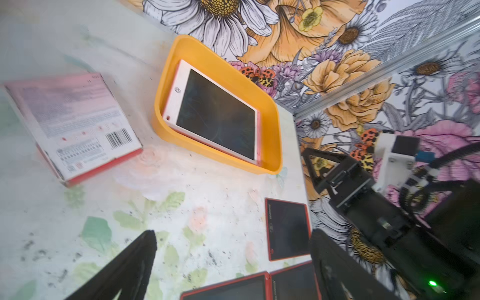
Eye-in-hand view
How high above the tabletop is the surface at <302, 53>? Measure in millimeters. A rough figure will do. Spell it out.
One hundred seventy-seven millimetres.
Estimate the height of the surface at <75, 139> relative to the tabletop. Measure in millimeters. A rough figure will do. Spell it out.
Forty-two millimetres.
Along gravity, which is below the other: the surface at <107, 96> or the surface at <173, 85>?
The surface at <173, 85>.
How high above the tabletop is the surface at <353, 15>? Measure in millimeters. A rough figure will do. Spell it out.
Three hundred twenty-four millimetres.
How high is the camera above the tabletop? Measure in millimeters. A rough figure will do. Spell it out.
Three hundred thirty-two millimetres.
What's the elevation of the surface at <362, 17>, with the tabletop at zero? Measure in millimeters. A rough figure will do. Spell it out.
Three hundred thirty-eight millimetres.
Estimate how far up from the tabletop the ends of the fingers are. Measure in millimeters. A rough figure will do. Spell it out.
Two hundred forty-nine millimetres.
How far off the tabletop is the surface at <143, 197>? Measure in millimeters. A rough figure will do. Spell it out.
Zero millimetres.
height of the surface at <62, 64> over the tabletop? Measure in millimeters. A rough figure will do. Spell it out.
Zero millimetres.
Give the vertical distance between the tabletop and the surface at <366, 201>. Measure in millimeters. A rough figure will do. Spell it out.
Two hundred sixty-one millimetres.
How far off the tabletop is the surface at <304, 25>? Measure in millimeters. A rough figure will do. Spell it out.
Two hundred twenty-seven millimetres.
